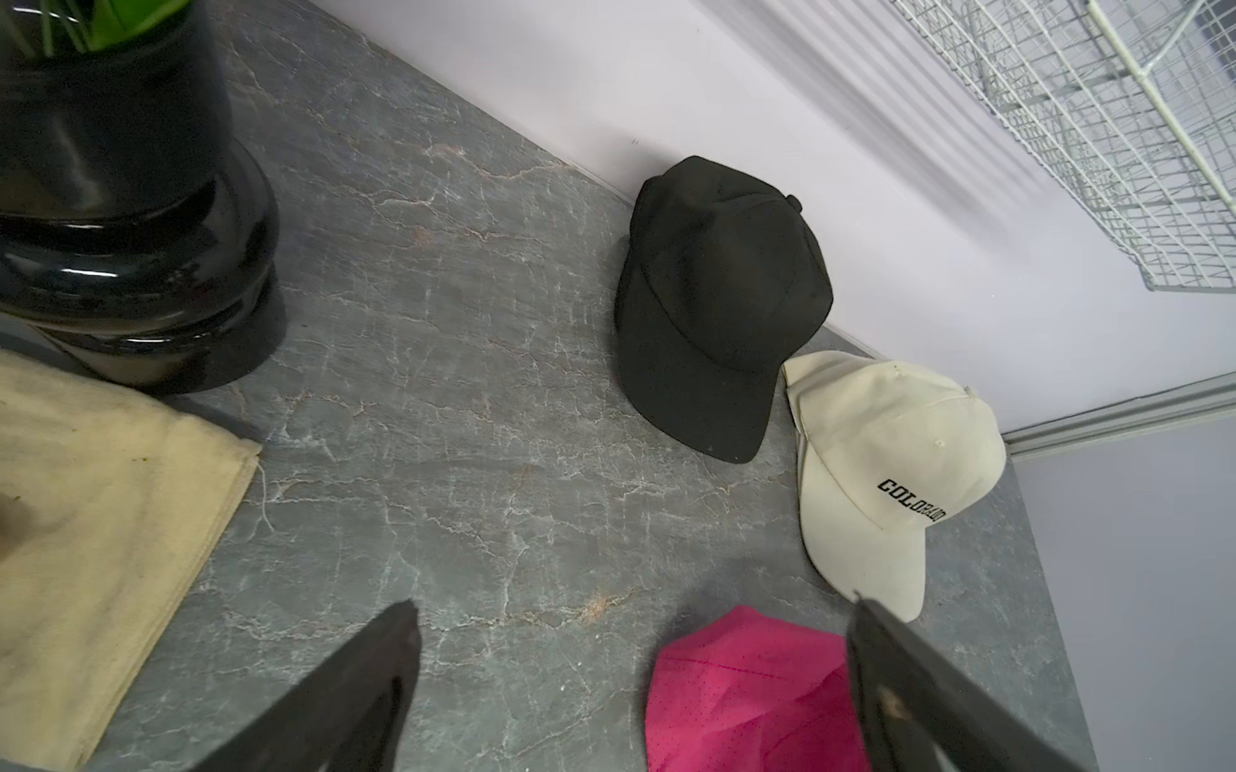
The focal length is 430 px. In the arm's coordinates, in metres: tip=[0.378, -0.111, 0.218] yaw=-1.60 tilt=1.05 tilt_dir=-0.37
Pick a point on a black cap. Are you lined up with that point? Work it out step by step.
Black cap: pixel (721, 301)
Where the gripper would land, going straight down: (446, 625)
Error right in the image ≈ 0.151 m
Error up in the image ≈ 0.210 m
Image right, in the arm's axes = (cos(yaw), sin(yaw)) = (cos(-1.60), sin(-1.60)) = (-0.029, -1.000)
Image up, in the arm's axes = (-sin(yaw), cos(yaw)) = (1.000, -0.029)
Move = error right · image right + error up · image up = 0.151 · (-0.029, -1.000) + 0.210 · (1.000, -0.029) = (0.206, -0.157) m
Target = tip + move = (0.378, -0.111) + (0.206, -0.157) = (0.584, -0.268) m
Length of the move = √(0.206² + (-0.157)²) = 0.259 m
Lined up (within 0.02 m)? 0.259 ≥ 0.02, so no
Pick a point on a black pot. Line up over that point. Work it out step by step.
Black pot: pixel (126, 201)
Where the gripper would land, going straight down: (446, 625)
Error right in the image ≈ -0.141 m
Error up in the image ≈ 0.110 m
Image right, in the arm's axes = (cos(yaw), sin(yaw)) = (cos(-1.60), sin(-1.60)) = (-0.029, -1.000)
Image up, in the arm's axes = (-sin(yaw), cos(yaw)) = (1.000, -0.029)
Move = error right · image right + error up · image up = -0.141 · (-0.029, -1.000) + 0.110 · (1.000, -0.029) = (0.114, 0.138) m
Target = tip + move = (0.378, -0.111) + (0.114, 0.138) = (0.492, 0.027) m
Length of the move = √(0.114² + 0.138²) = 0.179 m
Already lined up (within 0.02 m)? 0.179 ≥ 0.02, so no
